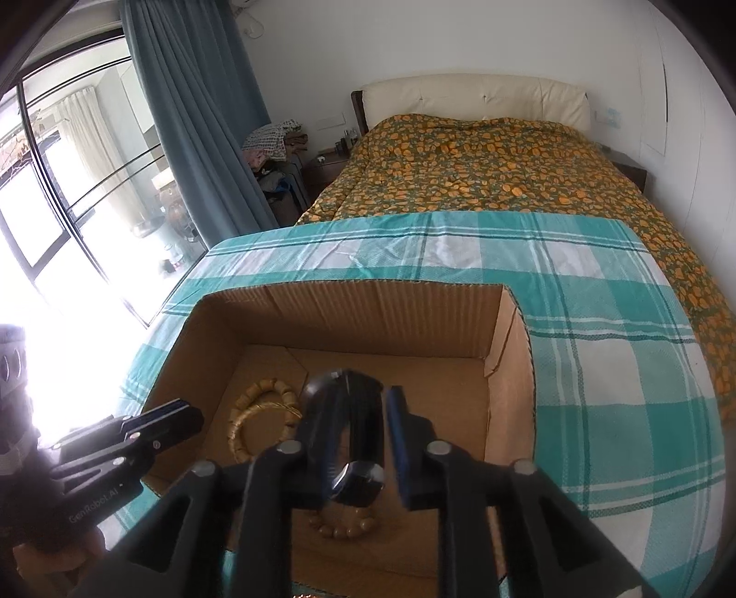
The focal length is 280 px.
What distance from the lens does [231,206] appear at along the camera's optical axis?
1.491 meters

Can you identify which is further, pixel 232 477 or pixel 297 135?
pixel 297 135

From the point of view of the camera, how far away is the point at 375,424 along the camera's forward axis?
112 mm

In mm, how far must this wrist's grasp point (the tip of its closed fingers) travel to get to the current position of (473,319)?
118

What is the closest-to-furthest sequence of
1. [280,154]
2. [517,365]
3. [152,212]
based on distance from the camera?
1. [517,365]
2. [280,154]
3. [152,212]

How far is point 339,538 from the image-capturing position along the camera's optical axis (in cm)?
16.7

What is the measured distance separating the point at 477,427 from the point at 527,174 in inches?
54.71

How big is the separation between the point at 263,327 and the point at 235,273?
0.243 metres

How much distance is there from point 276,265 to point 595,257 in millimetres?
492

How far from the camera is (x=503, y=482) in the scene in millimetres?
63

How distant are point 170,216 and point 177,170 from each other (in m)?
1.045

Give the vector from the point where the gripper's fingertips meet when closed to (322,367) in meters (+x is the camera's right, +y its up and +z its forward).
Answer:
(-0.041, -0.013, 0.151)

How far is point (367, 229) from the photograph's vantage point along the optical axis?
1.479 feet

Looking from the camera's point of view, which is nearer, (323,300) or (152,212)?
(323,300)

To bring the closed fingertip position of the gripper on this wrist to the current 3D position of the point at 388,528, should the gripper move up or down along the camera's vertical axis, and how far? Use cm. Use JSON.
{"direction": "down", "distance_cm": 11.8}

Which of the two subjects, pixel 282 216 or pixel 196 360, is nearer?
pixel 196 360

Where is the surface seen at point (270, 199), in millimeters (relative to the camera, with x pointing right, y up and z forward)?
(-662, 857, 1837)

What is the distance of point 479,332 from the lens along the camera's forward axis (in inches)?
8.44

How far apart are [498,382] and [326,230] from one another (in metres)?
0.392

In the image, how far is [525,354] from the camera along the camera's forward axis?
0.141 meters

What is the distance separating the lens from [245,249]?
533 mm

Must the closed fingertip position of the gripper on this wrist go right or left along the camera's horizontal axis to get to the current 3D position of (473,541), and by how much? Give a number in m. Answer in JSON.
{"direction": "right", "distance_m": 0.022}

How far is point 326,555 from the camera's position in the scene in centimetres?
15.8

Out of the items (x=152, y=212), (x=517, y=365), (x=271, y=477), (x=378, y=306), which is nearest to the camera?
(x=271, y=477)

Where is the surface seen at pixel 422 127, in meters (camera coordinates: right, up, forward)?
(0.376, 1.189, 1.444)

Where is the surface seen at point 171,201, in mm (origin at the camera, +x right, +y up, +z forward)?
(-1681, 1029, 1920)

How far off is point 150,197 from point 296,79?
1788 millimetres
